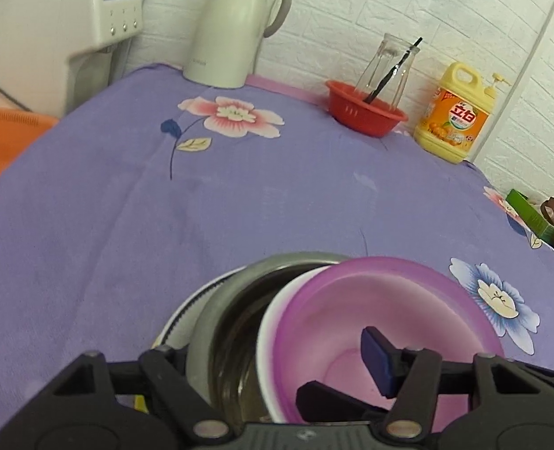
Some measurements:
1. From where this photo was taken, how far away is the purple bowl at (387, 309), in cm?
15.3 cm
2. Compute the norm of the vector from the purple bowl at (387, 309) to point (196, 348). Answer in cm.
9.5 cm
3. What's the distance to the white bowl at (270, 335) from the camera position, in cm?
11.4 cm
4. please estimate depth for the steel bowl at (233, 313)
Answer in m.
0.132 m
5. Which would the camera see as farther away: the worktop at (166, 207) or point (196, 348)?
The worktop at (166, 207)
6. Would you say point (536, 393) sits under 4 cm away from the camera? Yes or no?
No
